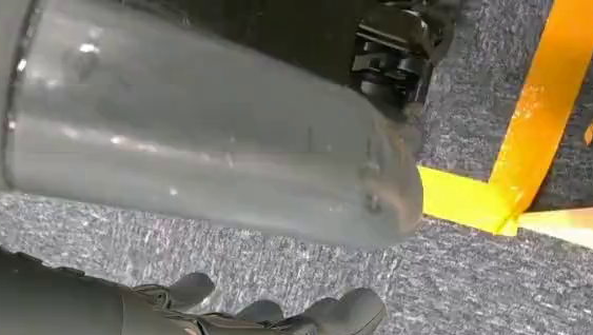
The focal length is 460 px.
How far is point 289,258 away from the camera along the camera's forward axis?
0.693 metres

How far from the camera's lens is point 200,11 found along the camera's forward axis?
0.526 feet

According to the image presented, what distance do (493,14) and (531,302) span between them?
382mm

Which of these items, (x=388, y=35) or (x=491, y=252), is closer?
(x=388, y=35)

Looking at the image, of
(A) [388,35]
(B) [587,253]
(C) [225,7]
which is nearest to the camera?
(C) [225,7]

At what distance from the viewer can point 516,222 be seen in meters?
0.606

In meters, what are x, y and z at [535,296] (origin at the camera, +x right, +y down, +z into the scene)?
(0.304, 0.165, 0.594)

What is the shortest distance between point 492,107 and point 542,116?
0.060 metres

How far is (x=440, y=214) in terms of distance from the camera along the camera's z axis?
2.083 feet

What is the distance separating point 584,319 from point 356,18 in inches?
21.68

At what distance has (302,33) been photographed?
19.5 centimetres

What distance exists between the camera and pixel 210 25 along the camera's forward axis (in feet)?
0.538

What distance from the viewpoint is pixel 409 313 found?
63.7cm

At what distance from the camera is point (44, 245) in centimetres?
82.0

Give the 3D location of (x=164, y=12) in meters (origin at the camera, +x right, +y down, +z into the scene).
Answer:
(-0.044, -0.052, 0.151)

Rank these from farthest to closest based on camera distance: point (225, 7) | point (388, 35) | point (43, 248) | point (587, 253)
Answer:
point (43, 248), point (587, 253), point (388, 35), point (225, 7)

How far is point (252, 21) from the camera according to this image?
0.176 metres

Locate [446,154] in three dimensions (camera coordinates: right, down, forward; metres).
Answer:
(0.203, -0.017, 0.640)

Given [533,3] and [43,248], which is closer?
[533,3]

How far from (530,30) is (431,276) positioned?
349mm

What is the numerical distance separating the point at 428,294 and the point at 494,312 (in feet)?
0.276

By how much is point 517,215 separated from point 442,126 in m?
0.150

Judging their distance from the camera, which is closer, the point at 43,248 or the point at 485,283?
the point at 485,283
